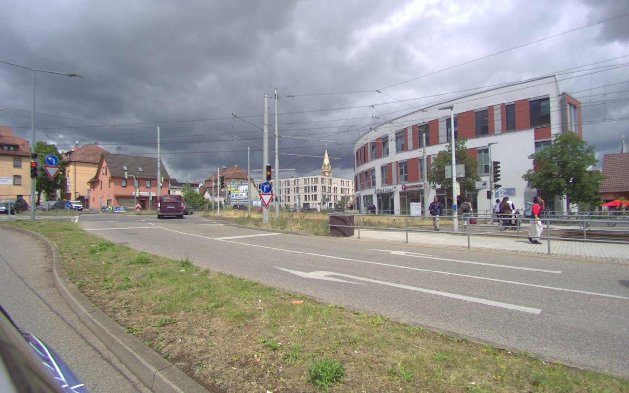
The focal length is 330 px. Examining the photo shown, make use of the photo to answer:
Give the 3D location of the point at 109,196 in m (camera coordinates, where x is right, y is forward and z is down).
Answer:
(-36.51, 59.56, 0.15)

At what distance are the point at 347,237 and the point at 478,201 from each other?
2686 cm

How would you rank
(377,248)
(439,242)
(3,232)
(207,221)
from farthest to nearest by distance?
(207,221)
(3,232)
(439,242)
(377,248)

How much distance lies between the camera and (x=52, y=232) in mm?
12382

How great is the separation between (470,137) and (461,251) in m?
29.8

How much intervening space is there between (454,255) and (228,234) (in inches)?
366

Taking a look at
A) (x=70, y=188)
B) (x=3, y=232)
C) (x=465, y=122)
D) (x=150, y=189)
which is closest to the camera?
(x=3, y=232)

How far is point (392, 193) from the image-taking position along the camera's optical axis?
4427cm

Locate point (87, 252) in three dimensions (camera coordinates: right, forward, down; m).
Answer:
(-5.30, 7.81, 1.31)

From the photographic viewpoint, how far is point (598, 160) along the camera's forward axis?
85.4 feet

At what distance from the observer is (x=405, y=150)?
1644 inches

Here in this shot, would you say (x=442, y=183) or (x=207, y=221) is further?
(x=442, y=183)

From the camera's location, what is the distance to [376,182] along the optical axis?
157 ft

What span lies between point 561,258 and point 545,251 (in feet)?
3.71

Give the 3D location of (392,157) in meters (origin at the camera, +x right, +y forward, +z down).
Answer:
(11.17, 44.02, -4.97)

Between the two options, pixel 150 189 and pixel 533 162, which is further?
pixel 150 189

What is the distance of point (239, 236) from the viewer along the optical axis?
13270 mm

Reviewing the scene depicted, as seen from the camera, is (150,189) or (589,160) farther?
(150,189)

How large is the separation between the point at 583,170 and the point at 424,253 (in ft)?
80.3

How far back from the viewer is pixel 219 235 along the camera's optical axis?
13441mm

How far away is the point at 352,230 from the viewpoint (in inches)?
515

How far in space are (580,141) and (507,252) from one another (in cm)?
2439

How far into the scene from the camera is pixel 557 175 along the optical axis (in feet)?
88.3
